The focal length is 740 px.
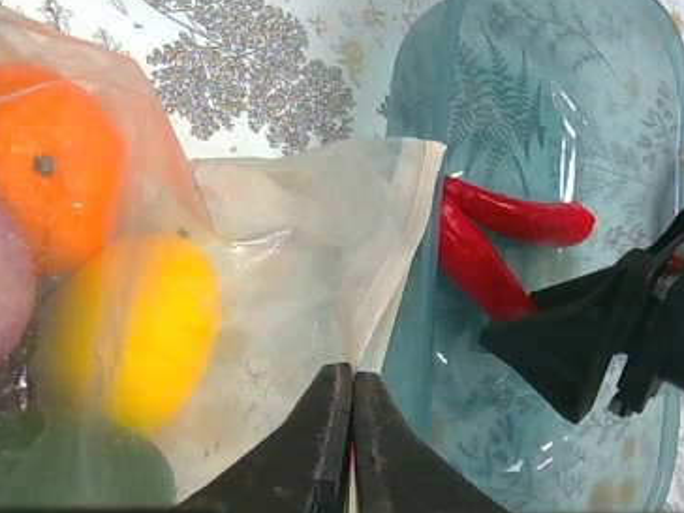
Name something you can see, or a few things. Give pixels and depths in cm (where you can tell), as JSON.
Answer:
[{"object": "zipper", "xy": [406, 226]}, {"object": "yellow lemon", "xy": [138, 329], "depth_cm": 26.9}]

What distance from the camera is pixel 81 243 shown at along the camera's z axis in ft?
0.846

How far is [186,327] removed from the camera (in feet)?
0.920

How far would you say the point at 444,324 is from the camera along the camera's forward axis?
0.460 meters

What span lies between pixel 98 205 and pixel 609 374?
444 mm

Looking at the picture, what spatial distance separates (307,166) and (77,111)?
0.372 ft

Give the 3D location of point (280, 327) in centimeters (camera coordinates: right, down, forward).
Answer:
(-2.6, 3.1, 32.2)

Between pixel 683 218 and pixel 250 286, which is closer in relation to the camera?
pixel 250 286

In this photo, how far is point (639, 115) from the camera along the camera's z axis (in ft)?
1.984

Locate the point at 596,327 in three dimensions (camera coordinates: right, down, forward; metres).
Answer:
(0.128, 0.036, 0.366)

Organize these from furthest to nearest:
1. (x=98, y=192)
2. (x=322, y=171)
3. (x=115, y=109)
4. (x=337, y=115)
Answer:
(x=337, y=115), (x=322, y=171), (x=115, y=109), (x=98, y=192)

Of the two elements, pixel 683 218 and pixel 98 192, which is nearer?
pixel 98 192

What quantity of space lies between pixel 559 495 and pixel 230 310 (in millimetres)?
343

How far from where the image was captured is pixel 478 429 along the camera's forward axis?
0.482 m

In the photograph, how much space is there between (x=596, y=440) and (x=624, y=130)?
24.8 cm

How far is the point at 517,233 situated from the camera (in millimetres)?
456

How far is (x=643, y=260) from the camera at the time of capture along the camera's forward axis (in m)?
0.349

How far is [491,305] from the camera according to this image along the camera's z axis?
1.441 ft
